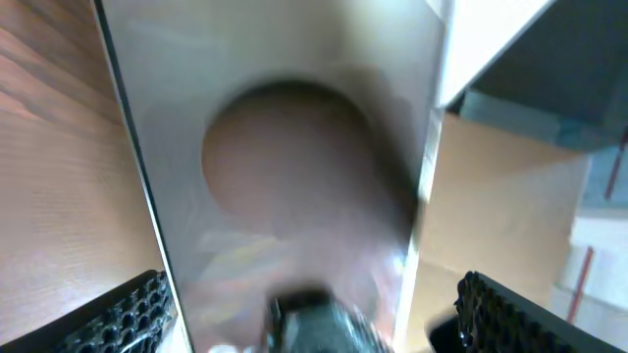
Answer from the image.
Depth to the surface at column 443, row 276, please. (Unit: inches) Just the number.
33.9
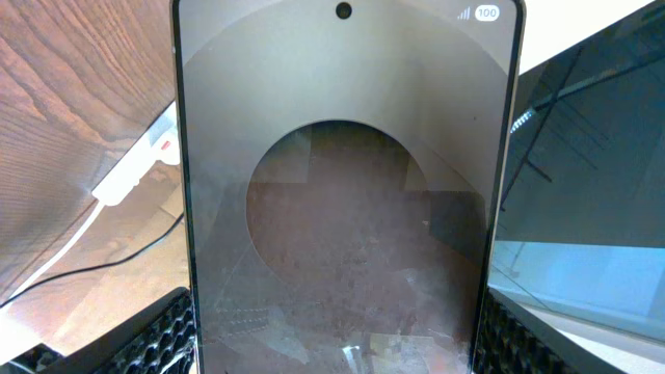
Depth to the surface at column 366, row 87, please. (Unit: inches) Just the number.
3.1
